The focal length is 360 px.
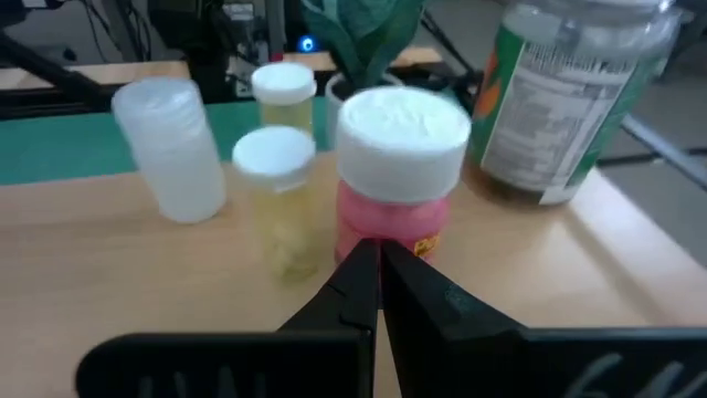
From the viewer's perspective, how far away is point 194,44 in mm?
451

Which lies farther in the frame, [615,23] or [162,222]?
[162,222]

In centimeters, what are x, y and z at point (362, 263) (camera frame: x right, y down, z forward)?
(0.3, 1.6, 8.6)

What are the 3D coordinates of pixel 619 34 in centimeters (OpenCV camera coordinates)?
(9.5, -5.8, 12.6)

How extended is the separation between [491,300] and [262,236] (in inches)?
3.77

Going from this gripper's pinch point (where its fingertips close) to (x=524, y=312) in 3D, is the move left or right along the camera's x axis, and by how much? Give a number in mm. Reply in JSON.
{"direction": "right", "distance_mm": 59}

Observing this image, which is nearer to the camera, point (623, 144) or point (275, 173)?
point (275, 173)

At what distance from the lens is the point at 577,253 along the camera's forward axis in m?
0.166

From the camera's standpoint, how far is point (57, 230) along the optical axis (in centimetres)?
16.5

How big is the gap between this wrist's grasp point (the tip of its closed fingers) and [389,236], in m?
0.007

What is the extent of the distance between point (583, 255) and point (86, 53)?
2.118m

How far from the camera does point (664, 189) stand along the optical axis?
1672mm

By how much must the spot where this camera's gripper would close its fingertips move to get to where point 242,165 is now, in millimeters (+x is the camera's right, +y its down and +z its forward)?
(-44, -28, 1)

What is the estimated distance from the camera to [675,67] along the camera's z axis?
2.700 metres

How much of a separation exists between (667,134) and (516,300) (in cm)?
258.0

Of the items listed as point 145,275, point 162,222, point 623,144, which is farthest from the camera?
point 623,144

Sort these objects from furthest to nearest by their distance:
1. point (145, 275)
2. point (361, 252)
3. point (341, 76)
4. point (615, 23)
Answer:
point (341, 76)
point (145, 275)
point (615, 23)
point (361, 252)

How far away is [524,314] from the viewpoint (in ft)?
0.466

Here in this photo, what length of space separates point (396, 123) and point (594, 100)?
0.307 feet

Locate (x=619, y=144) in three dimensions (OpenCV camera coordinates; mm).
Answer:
(1471, -291, 1949)

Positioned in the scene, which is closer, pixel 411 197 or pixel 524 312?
pixel 411 197

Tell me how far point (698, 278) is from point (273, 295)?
7.34 inches

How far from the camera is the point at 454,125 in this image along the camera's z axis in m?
0.100

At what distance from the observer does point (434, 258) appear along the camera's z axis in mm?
161

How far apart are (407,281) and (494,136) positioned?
117mm

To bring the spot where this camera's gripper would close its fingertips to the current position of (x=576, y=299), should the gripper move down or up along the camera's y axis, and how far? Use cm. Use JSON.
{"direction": "down", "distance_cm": 2.4}

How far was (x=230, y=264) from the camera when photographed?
0.155 meters
